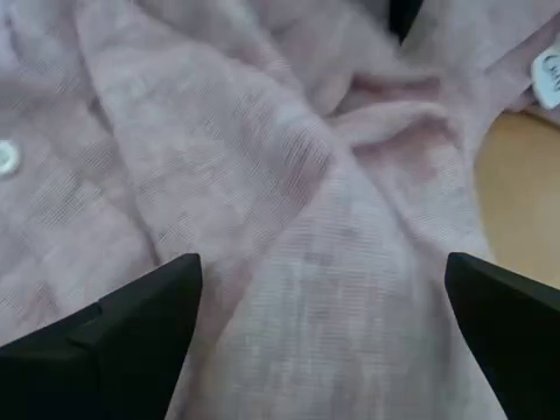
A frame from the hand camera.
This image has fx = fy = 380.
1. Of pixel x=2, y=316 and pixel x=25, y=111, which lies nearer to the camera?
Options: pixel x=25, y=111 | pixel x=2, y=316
pixel x=2, y=316
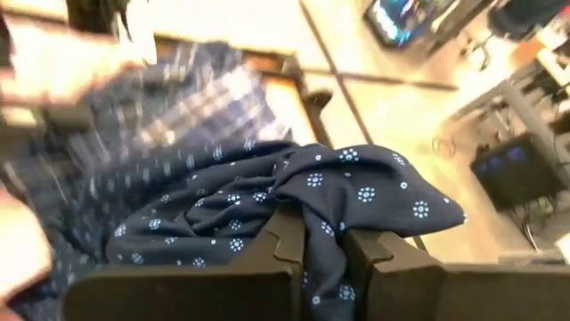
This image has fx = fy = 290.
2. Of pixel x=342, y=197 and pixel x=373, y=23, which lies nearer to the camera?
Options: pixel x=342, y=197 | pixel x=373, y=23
pixel x=342, y=197
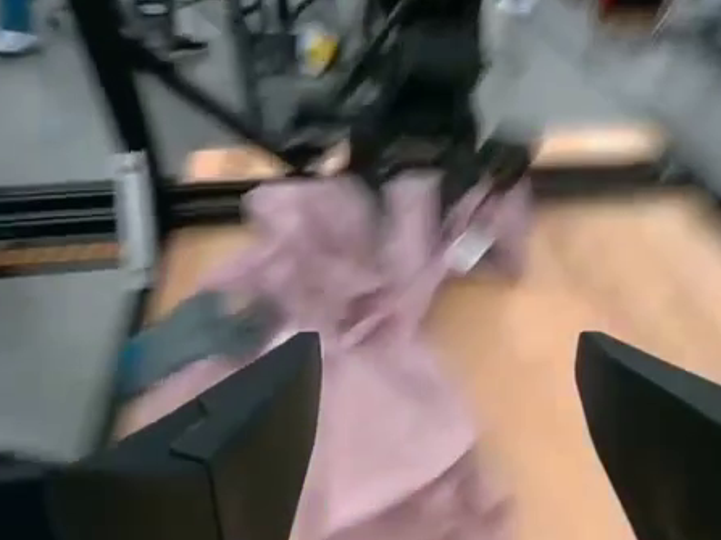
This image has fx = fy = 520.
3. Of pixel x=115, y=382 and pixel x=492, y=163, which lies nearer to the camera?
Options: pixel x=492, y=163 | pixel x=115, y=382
pixel x=492, y=163
